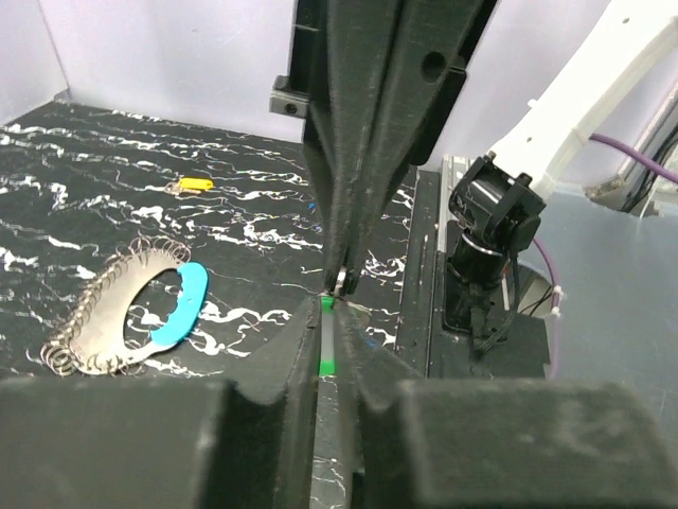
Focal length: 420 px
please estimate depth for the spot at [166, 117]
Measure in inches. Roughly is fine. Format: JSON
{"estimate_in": 32}
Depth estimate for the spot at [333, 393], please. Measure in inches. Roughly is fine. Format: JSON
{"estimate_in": 15}
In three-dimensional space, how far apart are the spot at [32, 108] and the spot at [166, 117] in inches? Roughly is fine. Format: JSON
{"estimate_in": 9}
